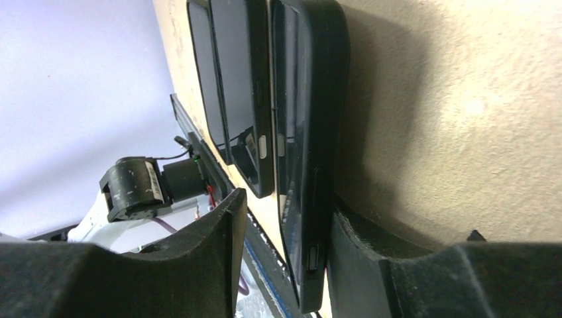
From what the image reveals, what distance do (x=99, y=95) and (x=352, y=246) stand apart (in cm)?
67.0

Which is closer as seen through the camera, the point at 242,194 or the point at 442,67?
the point at 442,67

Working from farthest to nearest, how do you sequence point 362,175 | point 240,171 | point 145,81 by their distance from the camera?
point 145,81, point 240,171, point 362,175

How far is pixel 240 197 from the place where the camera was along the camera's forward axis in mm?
133

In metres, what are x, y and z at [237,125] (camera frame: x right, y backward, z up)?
(-0.039, -0.230, 0.030)

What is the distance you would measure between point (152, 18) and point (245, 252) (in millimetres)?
496

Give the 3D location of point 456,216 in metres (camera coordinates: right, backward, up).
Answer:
(0.052, -0.087, -0.016)

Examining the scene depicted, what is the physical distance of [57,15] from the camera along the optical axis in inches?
19.53

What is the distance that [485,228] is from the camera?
8.0 cm

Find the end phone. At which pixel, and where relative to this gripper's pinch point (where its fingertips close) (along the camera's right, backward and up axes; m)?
(311,119), offset (0.010, 0.056, 0.029)

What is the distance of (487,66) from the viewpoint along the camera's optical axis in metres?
0.068

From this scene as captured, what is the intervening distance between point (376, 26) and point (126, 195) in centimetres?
39.3

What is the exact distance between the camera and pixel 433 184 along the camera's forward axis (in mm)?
92

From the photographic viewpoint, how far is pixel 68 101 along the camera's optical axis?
1.860 ft

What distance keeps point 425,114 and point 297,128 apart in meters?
0.041

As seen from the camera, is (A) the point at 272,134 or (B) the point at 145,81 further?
(B) the point at 145,81

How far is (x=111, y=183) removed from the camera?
402 mm

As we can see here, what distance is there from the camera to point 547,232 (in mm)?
67
